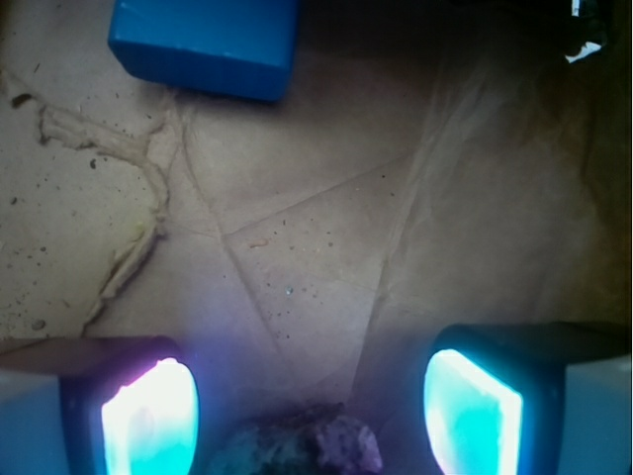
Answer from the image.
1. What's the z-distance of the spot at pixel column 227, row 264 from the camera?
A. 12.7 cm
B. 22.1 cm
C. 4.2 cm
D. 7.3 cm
D
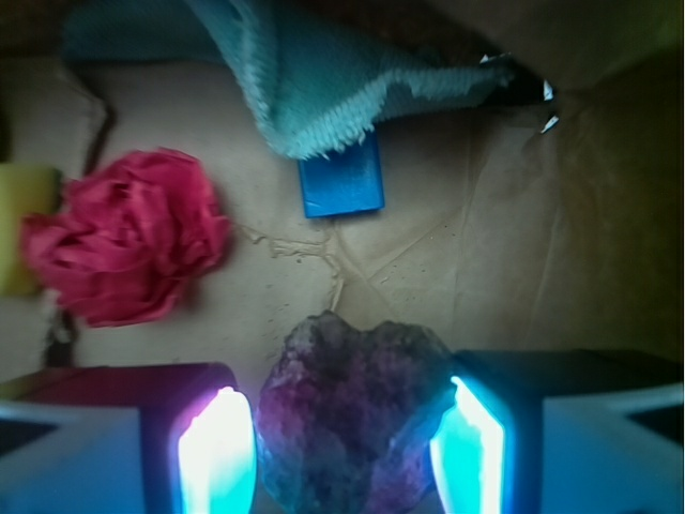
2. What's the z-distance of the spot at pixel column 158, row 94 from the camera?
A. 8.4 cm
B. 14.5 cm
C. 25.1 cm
B
